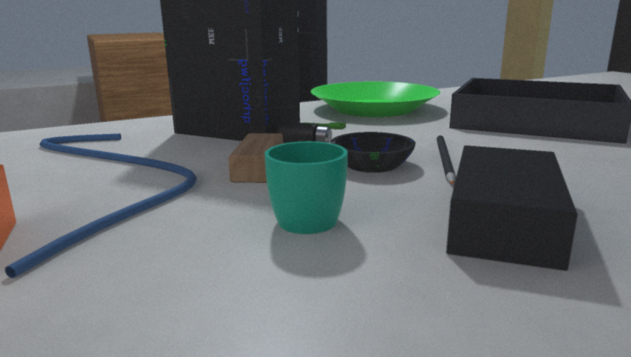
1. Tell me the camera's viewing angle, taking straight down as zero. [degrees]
71°.
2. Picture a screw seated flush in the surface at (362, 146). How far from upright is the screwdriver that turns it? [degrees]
53°.
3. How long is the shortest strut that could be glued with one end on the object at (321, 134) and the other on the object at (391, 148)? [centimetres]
3.0 centimeters.
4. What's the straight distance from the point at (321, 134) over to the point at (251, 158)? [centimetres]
11.1 centimeters.
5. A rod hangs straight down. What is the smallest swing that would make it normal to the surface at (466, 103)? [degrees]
90°.
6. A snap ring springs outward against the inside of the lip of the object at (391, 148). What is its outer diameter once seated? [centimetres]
6.2 centimeters.
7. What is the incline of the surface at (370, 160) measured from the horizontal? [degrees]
62°.
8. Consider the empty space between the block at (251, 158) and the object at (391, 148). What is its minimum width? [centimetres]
4.3 centimeters.
